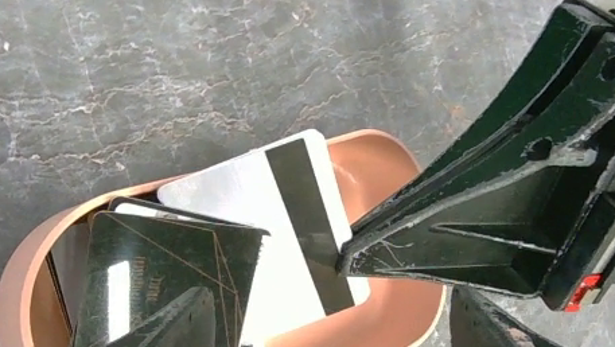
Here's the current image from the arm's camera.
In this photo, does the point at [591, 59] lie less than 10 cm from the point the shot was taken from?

no

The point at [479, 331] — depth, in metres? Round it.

0.11 m

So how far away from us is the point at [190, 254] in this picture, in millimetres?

177 mm

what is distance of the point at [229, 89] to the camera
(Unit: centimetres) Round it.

27 cm

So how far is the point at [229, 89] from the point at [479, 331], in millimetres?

186 mm

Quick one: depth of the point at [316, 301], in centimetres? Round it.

22 cm

